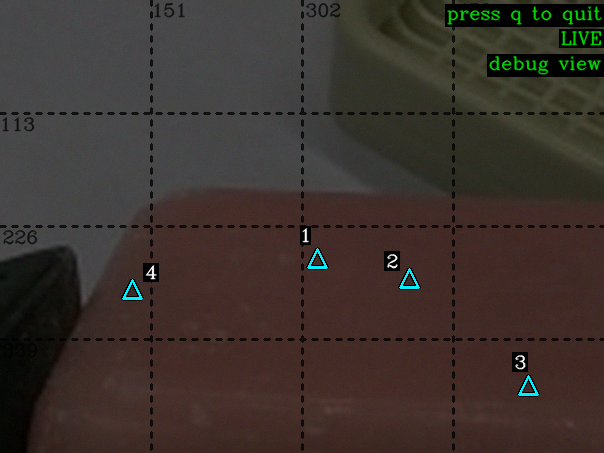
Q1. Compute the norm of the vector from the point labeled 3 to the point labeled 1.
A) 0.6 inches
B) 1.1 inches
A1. B

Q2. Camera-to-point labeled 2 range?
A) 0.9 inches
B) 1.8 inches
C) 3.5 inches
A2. C

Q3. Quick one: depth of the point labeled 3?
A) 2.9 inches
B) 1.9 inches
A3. A

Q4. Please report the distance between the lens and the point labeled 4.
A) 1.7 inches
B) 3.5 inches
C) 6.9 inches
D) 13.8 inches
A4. B

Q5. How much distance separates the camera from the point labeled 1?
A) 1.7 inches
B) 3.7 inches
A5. B

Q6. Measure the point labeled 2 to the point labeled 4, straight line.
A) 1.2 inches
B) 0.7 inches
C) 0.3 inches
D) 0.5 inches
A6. A

